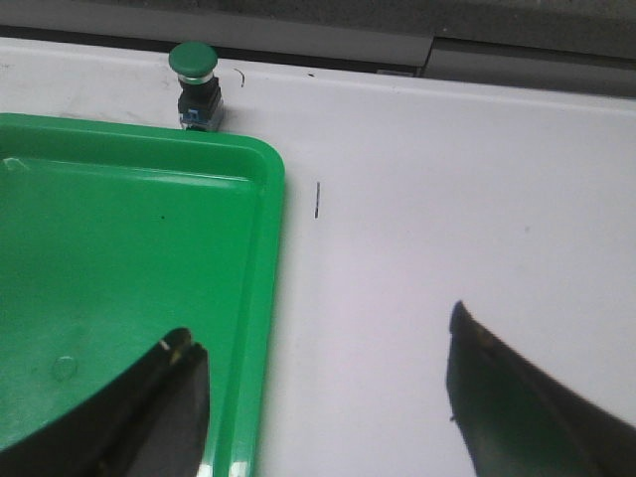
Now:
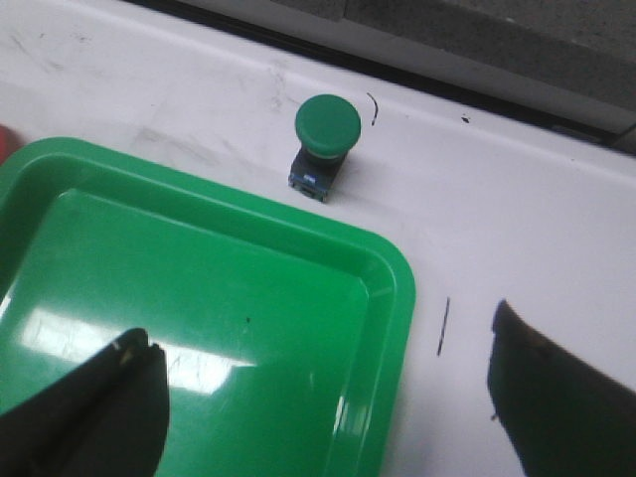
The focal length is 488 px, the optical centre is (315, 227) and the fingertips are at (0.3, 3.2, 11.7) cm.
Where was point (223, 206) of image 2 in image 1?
[129, 137]
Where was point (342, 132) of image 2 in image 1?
[203, 59]
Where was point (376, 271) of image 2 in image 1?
[256, 167]
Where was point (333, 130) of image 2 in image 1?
[196, 59]
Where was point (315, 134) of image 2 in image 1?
[184, 63]
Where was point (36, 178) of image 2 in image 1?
out of view
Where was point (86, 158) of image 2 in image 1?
[16, 123]
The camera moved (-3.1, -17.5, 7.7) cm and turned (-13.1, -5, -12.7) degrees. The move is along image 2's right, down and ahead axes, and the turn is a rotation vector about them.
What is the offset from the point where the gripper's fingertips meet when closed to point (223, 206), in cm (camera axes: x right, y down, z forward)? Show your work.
Match in image 1: (129, 137)
Lens distortion: small
Corrected for the turn = (129, 137) rotated by (13.1, 5, 12.7) degrees = (201, -18)
Disparity in y = -18 − 206 = -224 px
Pixels from centre = -18 − 227 = -245 px
Depth = (focal length × move down − pixels from centre × move ahead) ÷ disparity = (488 × (-17.5) − (-245) × 7.7) ÷ (-224) = (-8540 − (-1886.5)) ÷ (-224) = -6653.5 ÷ (-224) = 29.7 cm
Right of the camera = (x − centre x) × depth ÷ focal length = (223 − 315) × 29.7 ÷ 488 = -5.6 cm
Down from the camera = (y − centre y) × depth ÷ focal length = (206 − 227) × 29.7 ÷ 488 = -1.3 cm
From the fingertips = (right, down, depth) − fingertips = (-5.6, -1.3, 29.7) − (0.3, 3.2, 11.7) = (-5.9, -4.5, 18.0) cm
Between the fingers? no
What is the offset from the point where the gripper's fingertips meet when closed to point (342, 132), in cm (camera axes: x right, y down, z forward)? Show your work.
Match in image 1: (203, 59)
Lens distortion: small
Corrected for the turn = (203, 59) rotated by (13.1, 5, 12.7) degrees = (293, -94)
Disparity in y = -94 − 132 = -226 px
Pixels from centre = -94 − 227 = -321 px
Depth = (focal length × move down − pixels from centre × move ahead) ÷ disparity = (488 × (-17.5) − (-321) × 7.7) ÷ (-226) = (-8540 − (-2471.7)) ÷ (-226) = -6068.3 ÷ (-226) = 26.9 cm
Right of the camera = (x − centre x) × depth ÷ focal length = (342 − 315) × 26.9 ÷ 488 = 1.5 cm
Down from the camera = (y − centre y) × depth ÷ focal length = (132 − 227) × 26.9 ÷ 488 = -5.2 cm
From the fingertips = (right, down, depth) − fingertips = (1.5, -5.2, 26.9) − (0.3, 3.2, 11.7) = (1.2, -8.4, 15.2) cm
Between the fingers? no
